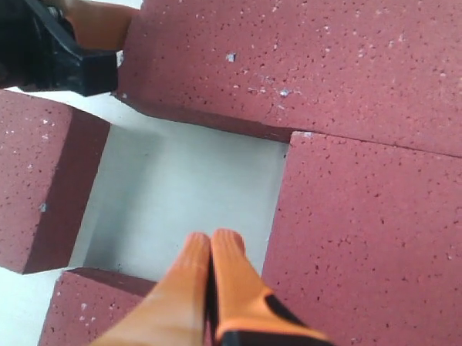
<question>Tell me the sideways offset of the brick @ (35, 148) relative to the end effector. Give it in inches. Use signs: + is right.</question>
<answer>-4.9</answer>
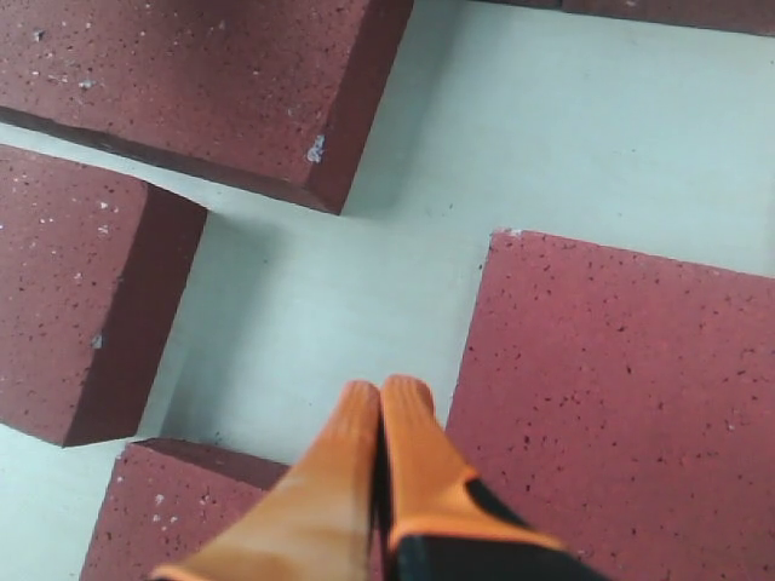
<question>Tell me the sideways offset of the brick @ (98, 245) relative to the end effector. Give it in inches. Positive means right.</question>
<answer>-5.0</answer>
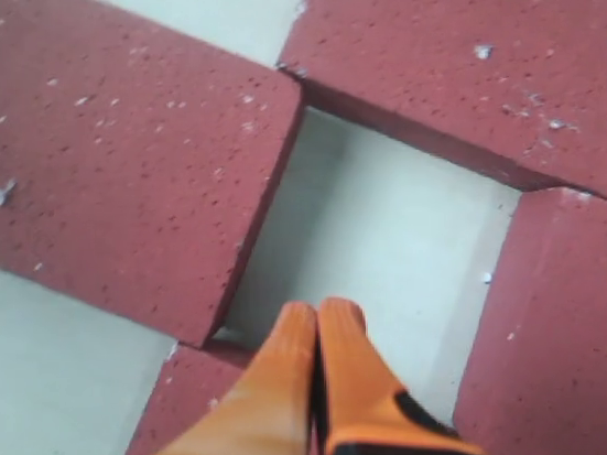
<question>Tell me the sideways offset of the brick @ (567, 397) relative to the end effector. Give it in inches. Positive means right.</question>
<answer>+3.9</answer>
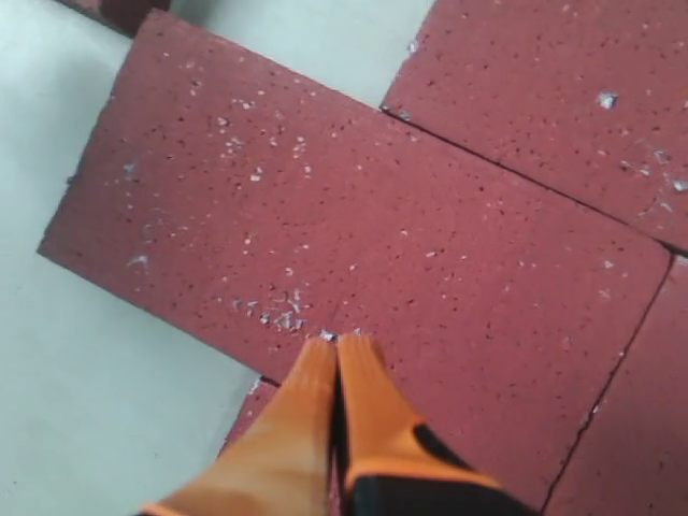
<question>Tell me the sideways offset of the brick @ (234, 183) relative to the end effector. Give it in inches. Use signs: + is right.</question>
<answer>-1.7</answer>
